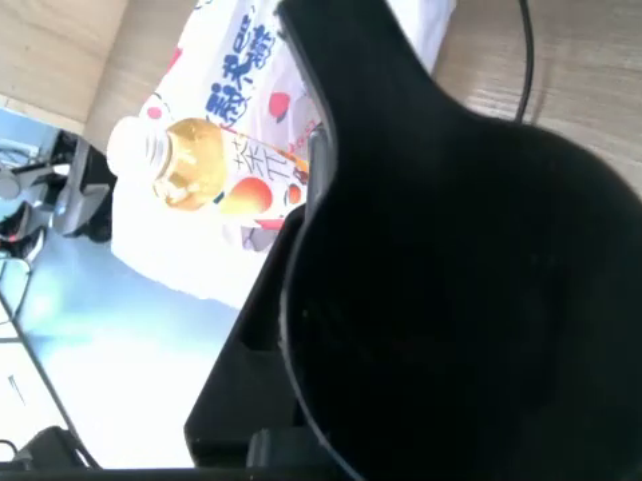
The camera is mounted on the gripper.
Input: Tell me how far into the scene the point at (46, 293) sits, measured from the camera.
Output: 2.58 m
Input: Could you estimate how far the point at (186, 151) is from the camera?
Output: 0.30 m
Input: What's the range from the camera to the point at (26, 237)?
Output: 2.72 m
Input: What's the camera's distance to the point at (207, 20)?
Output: 0.37 m
